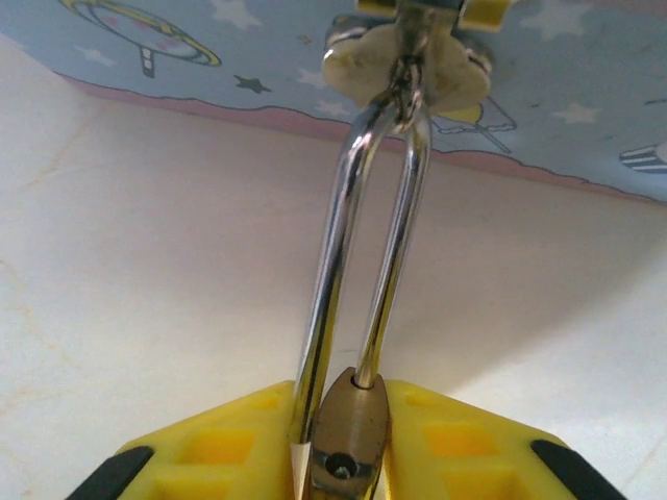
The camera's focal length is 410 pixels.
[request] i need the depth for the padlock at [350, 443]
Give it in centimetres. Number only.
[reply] 7.6
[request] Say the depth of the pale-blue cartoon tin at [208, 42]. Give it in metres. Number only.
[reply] 0.061
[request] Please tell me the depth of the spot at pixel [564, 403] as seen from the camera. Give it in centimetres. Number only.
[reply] 9.4
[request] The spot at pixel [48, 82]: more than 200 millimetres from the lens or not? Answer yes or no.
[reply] No
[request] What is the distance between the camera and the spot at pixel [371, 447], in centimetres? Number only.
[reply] 7.6
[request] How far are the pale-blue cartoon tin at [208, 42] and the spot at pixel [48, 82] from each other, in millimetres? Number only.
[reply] 66
